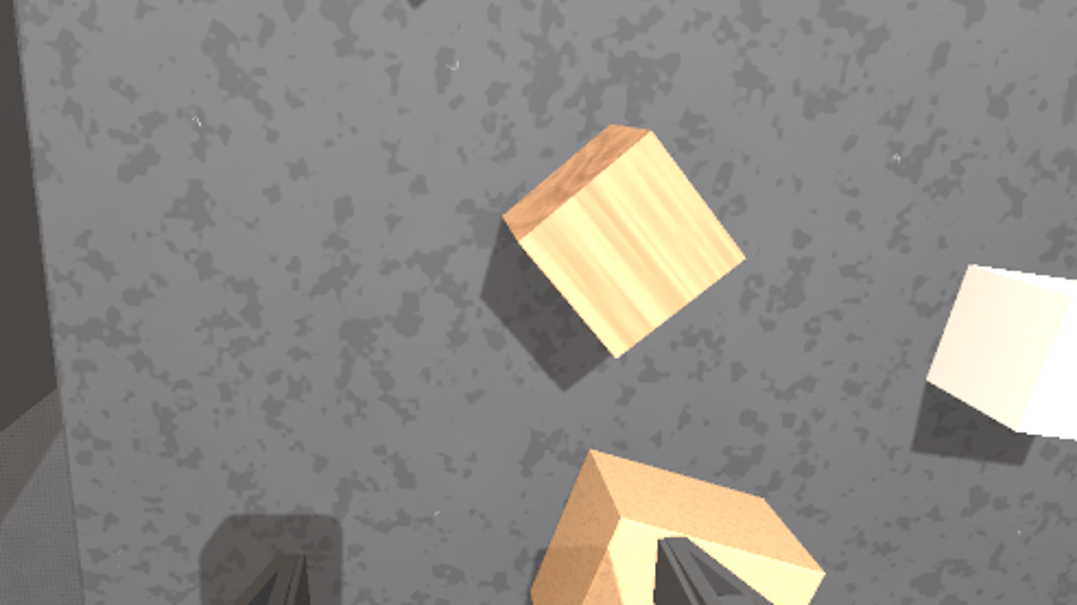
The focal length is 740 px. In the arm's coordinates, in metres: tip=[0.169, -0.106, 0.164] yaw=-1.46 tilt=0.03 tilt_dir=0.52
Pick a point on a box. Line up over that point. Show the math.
Box: pixel (617, 573)
Going straight down, the gripper lands at: (464, 415)
Offset right in the image ≈ 0.040 m
Offset up in the image ≈ -0.030 m
Image right, in the arm's axes = (cos(yaw), sin(yaw)) = (cos(-1.46), sin(-1.46)) = (0.111, -0.994)
Image up, in the arm's axes = (-sin(yaw), cos(yaw)) = (0.994, 0.111)
Move = offset right * image right + offset up * image up = 0.040 * (0.111, -0.994) + (-0.030) * (0.994, 0.111) = (-0.025, -0.043) m
Goal = tip + move = (0.169, -0.106) + (-0.025, -0.043) = (0.144, -0.149) m
Distance to move = sqrt((-0.025)^2 + (-0.043)^2) = 0.050 m
Lined up before moving (within 0.02 m)? 0.050 >= 0.02, so no
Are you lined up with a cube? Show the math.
Cube: pixel (623, 234)
Going straight down, the gripper lands at: (464, 415)
Offset right in the image ≈ 0.037 m
Offset up in the image ≈ 0.064 m
Image right, in the arm's axes = (cos(yaw), sin(yaw)) = (cos(-1.46), sin(-1.46)) = (0.111, -0.994)
Image up, in the arm's axes = (-sin(yaw), cos(yaw)) = (0.994, 0.111)
Move = offset right * image right + offset up * image up = 0.037 * (0.111, -0.994) + 0.064 * (0.994, 0.111) = (0.068, -0.030) m
Goal = tip + move = (0.169, -0.106) + (0.068, -0.030) = (0.237, -0.136) m
Distance to move = sqrt(0.068^2 + (-0.030)^2) = 0.074 m
Lined up (within 0.02 m)? 0.074 >= 0.02, so no
